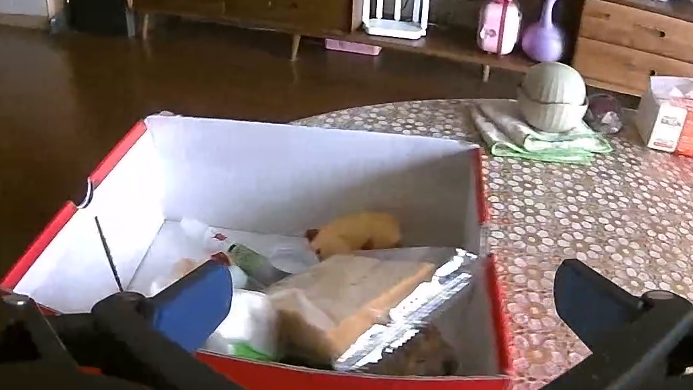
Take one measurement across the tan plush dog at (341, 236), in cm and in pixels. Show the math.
Real size: about 6.9 cm
Opposite edges: (309, 242), (399, 226)
Apparent size = sqrt((399 - 309)^2 + (242 - 226)^2) = 91 px
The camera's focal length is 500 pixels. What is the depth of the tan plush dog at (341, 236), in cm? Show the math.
Depth = focal length * real size / apparent size = 500 * 6.9 / 91 = 37.9 cm
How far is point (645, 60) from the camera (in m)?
1.564
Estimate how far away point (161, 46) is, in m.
2.116
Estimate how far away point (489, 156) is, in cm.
56.3
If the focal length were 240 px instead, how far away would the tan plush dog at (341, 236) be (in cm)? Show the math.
Depth = focal length * real size / apparent size = 240 * 6.9 / 91 = 18.2 cm
